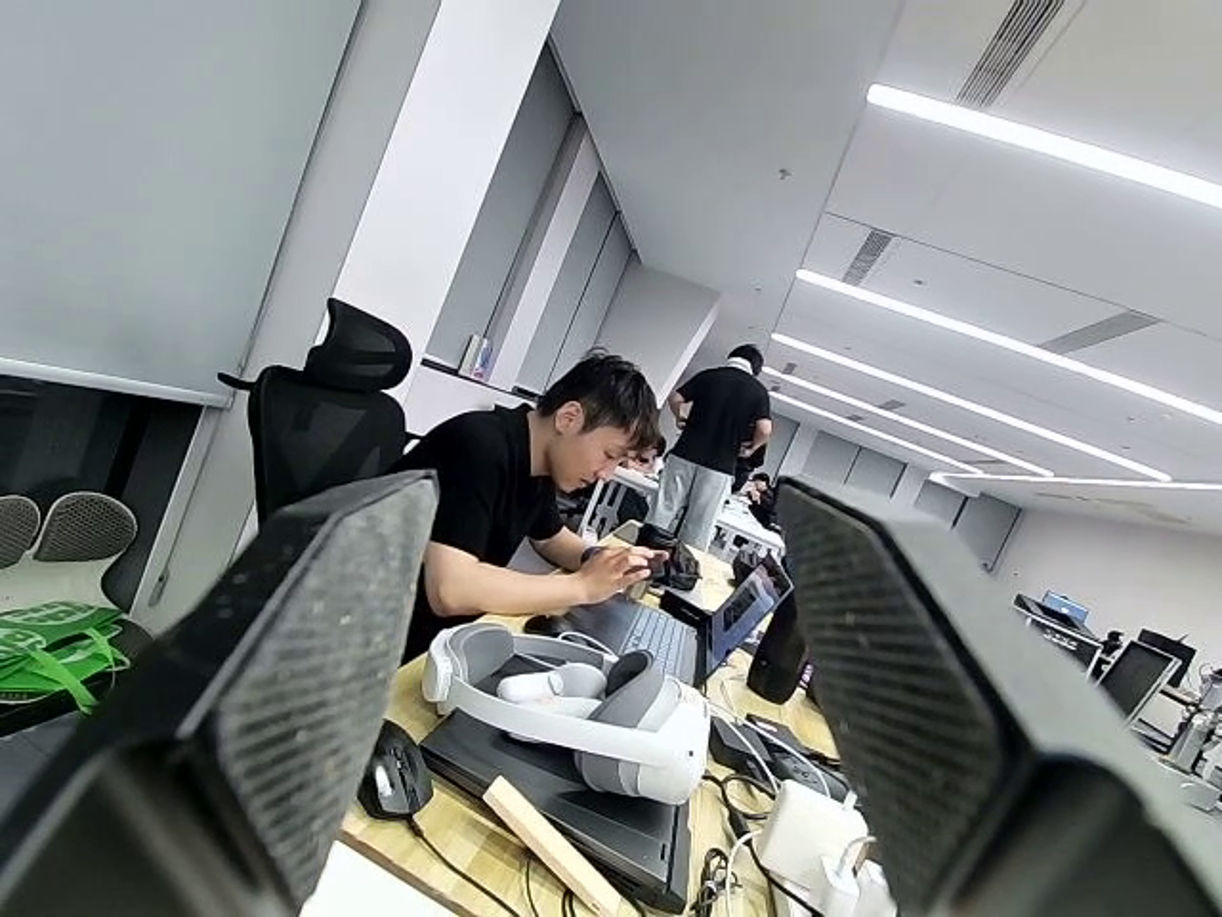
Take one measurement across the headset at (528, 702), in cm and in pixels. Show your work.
Actual span ≈ 30.1 cm
Edges: (422, 682), (707, 737)
Apparent span = √((707 - 422)² + (737 - 682)²) = 290 px
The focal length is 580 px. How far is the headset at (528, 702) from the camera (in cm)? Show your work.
Depth = focal length × actual span / apparent span = 580 × 30.1 / 290 = 60.2 cm
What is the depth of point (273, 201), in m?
1.306
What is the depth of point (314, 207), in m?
1.342
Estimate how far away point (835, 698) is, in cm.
7.8
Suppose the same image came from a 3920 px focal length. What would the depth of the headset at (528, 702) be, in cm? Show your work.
Depth = focal length × actual span / apparent span = 3920 × 30.1 / 290 = 406.9 cm
